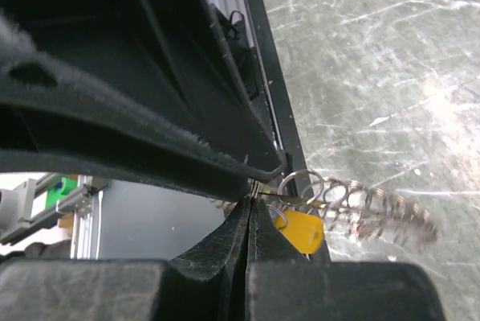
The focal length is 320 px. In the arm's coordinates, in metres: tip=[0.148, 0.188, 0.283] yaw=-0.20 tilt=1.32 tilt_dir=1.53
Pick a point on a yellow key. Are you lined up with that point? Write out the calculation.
Yellow key: at (303, 231)
Spot straight below the gripper: (251, 206)
Error right in the image ≈ 0.011 m
Error up in the image ≈ -0.007 m
Image right, in the arm's axes = (cos(yaw), sin(yaw)) = (cos(-0.20), sin(-0.20)) = (0.980, -0.199)
Image up, in the arm's axes = (-sin(yaw), cos(yaw)) = (0.199, 0.980)
Move = error right * image right + error up * image up = 0.011 * (0.980, -0.199) + (-0.007) * (0.199, 0.980) = (0.009, -0.009) m
Target = tip + move = (0.148, 0.188) + (0.009, -0.009) = (0.157, 0.179) m
Distance to move = sqrt(0.009^2 + (-0.009)^2) = 0.013 m
Lined up (within 0.02 m)? 0.013 < 0.02, so yes
